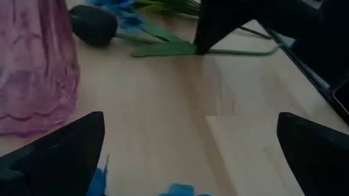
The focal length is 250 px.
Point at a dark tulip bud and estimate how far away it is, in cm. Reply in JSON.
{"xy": [94, 24], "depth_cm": 23.0}
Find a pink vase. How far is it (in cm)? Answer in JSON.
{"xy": [13, 56], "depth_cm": 12.6}
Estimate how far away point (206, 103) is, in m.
0.243
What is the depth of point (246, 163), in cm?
20.4
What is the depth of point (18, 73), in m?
0.130
